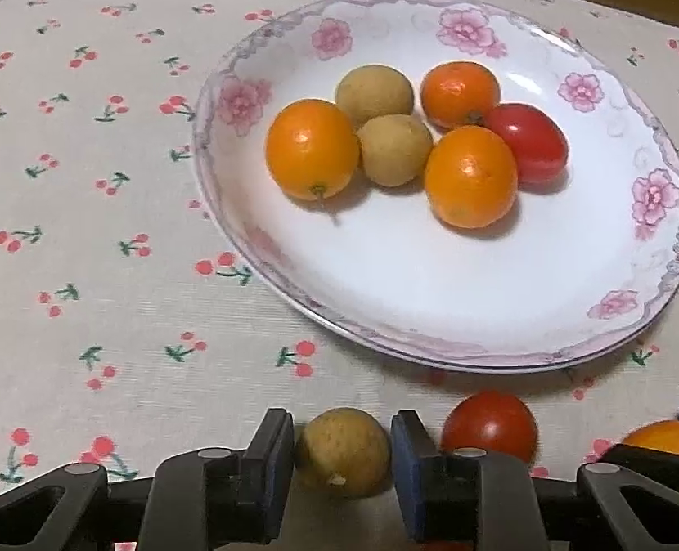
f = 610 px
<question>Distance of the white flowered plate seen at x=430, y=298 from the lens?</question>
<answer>About 0.209 m</answer>
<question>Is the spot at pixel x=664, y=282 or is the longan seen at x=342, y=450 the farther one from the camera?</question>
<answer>The spot at pixel x=664, y=282</answer>
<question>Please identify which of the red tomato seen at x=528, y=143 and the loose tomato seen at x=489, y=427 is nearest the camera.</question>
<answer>The loose tomato</answer>
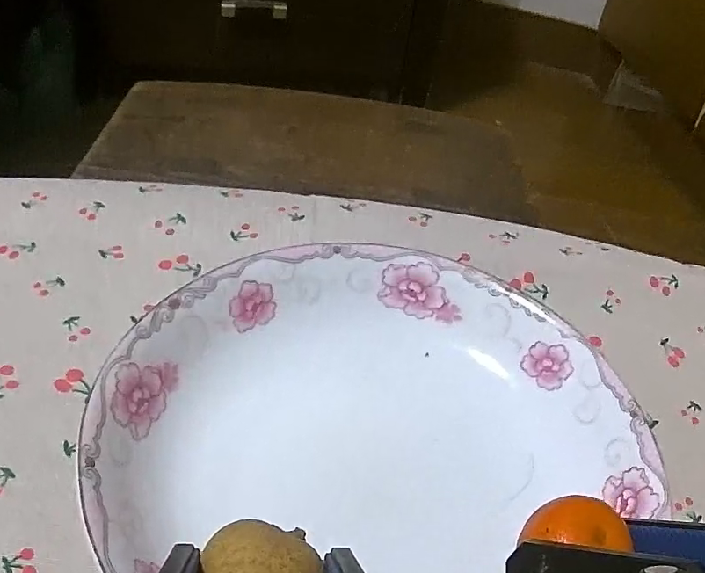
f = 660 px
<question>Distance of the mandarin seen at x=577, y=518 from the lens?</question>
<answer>About 0.161 m</answer>
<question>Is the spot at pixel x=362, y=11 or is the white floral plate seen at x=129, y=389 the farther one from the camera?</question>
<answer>The spot at pixel x=362, y=11</answer>
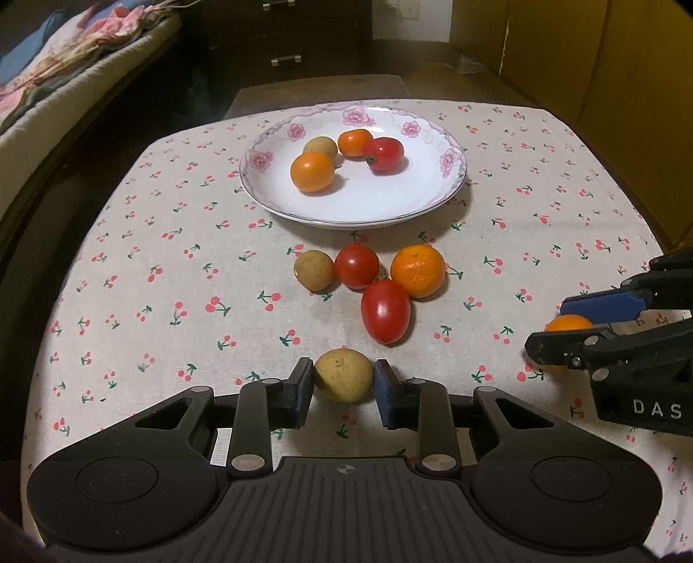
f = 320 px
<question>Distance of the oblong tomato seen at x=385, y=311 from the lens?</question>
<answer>About 0.180 m</answer>
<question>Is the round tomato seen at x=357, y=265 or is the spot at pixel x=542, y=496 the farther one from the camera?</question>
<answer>The round tomato seen at x=357, y=265</answer>
